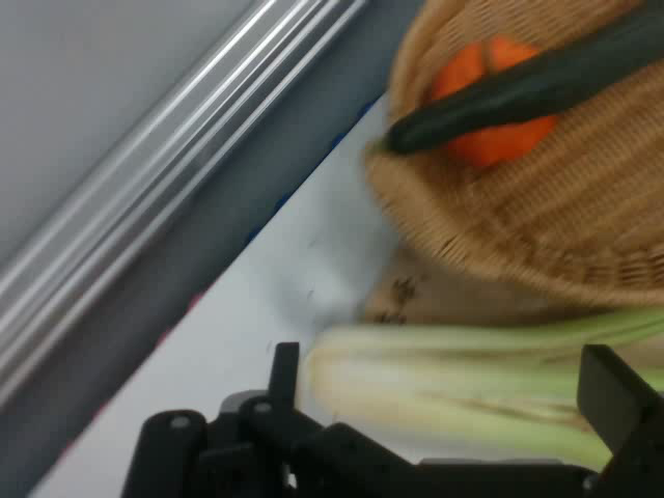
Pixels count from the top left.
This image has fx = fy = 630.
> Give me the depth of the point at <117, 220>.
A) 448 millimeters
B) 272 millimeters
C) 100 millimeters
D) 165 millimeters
A
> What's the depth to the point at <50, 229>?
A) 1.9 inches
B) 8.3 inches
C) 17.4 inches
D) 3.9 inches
C
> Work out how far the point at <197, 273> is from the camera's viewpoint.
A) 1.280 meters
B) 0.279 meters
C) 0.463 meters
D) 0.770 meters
C
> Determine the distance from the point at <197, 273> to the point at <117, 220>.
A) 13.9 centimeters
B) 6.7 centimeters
B
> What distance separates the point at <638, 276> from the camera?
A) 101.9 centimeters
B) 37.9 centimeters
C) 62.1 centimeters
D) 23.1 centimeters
B
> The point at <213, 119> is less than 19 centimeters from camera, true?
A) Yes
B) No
B
